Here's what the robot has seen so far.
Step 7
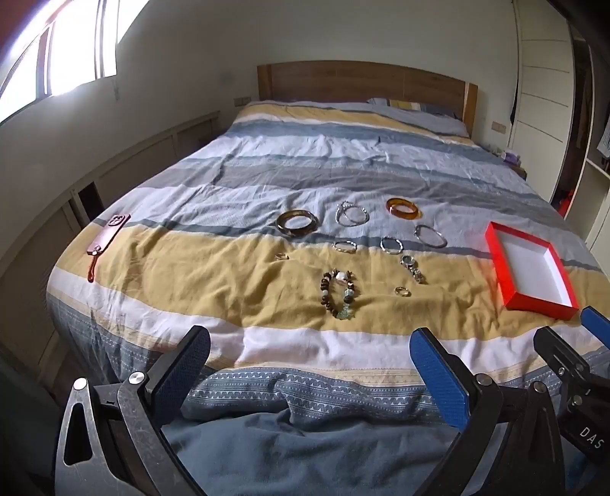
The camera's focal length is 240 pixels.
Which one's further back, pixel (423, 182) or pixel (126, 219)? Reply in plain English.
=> Pixel (423, 182) is deeper.
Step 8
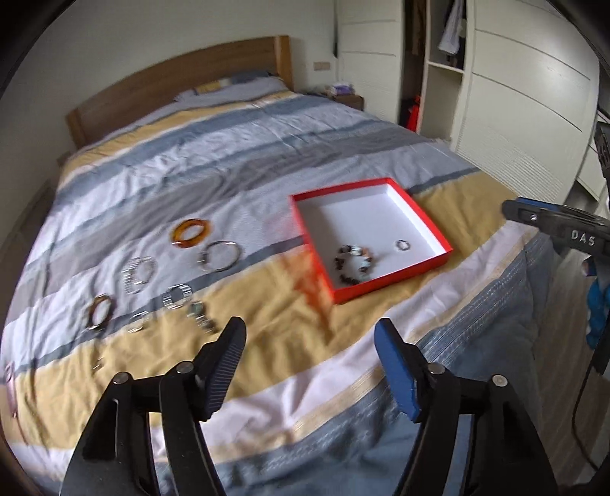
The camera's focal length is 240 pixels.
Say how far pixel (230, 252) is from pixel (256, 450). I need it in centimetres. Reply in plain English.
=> About 29.3 cm.
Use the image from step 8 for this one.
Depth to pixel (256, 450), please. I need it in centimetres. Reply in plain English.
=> Its depth is about 17.4 cm.
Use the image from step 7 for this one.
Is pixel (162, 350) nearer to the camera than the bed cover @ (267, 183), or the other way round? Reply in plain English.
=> Pixel (162, 350), I think.
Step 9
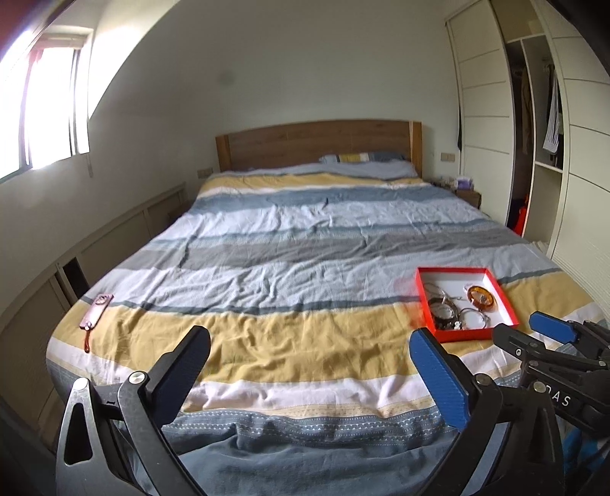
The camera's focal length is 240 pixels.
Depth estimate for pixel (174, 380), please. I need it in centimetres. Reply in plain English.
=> I'd estimate 7.0 cm.
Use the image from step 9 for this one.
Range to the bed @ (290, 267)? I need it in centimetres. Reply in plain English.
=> 63.2 cm from the camera.
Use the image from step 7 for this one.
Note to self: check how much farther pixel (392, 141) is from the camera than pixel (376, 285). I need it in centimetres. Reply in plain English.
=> 65.6 cm, approximately.
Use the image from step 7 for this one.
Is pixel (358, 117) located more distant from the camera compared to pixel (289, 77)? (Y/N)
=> N
